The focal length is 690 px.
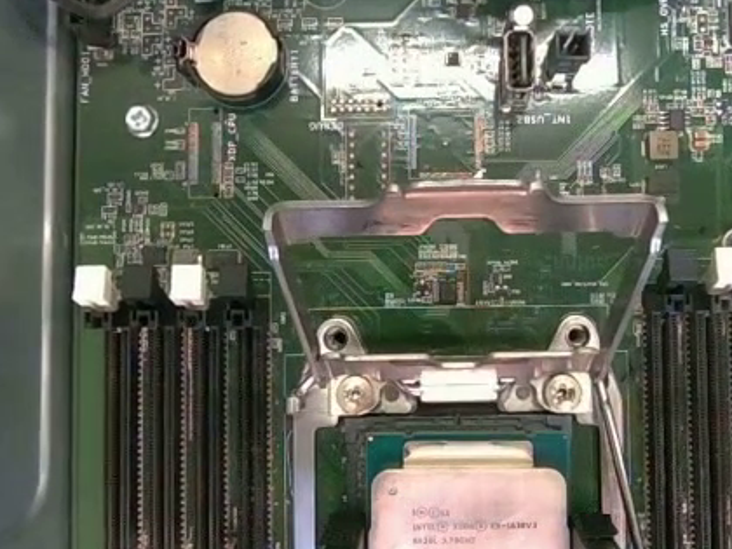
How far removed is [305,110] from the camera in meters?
0.166

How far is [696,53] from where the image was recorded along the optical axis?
0.518 ft

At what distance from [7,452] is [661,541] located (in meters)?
0.143

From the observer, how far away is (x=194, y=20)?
16.9 centimetres

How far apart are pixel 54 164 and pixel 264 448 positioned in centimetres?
8.1

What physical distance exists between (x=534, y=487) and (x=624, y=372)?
3.4 centimetres

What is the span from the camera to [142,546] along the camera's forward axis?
16.3 centimetres

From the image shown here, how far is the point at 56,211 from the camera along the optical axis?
16.6 cm

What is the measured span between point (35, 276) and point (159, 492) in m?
0.056

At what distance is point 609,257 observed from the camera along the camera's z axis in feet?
0.517

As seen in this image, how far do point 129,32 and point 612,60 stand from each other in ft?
0.381

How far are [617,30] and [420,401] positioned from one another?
9.9 cm

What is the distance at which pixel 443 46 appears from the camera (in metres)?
0.164

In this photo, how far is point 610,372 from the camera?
0.509 feet

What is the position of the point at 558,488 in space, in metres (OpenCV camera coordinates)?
(0.042, 0.047, 0.149)

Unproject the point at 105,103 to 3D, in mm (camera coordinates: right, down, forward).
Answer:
(-62, -41, 171)

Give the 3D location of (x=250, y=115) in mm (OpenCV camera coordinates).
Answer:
(-27, -38, 167)

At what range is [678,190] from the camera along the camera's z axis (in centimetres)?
15.6
